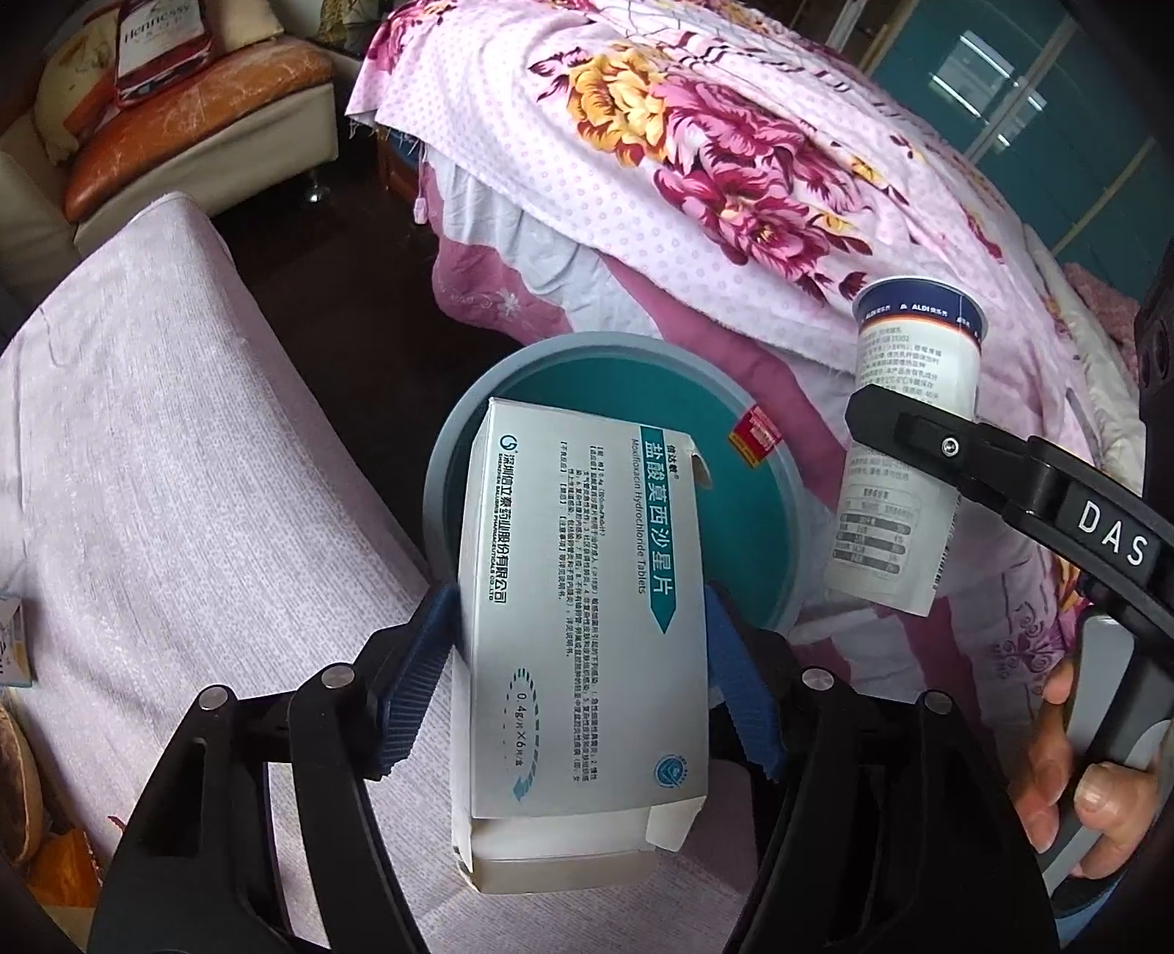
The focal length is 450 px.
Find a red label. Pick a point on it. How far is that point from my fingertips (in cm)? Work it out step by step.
Where the fingertips would meet: at (573, 596), depth ~ 13.1 cm
Red label: at (756, 437), depth ~ 29.1 cm
Ahead = object depth - fingertip depth = 29.1 - 13.1 = 16.0 cm
Right of the fingertips ~ 12.5 cm
Down from the fingertips ~ -6.3 cm
Straight-line distance = sqrt(ahead**2 + right**2 + down**2) = sqrt(16.0**2 + 12.5**2 + (-6.3)**2) = 21.3 cm
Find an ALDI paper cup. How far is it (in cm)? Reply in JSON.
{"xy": [910, 346], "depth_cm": 11.2}
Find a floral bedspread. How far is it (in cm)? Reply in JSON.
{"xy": [734, 147], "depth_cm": 22.6}
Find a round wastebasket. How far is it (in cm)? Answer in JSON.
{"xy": [441, 478], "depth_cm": 22.4}
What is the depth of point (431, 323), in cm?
82.3
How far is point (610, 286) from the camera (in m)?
0.38
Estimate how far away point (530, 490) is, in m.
0.11
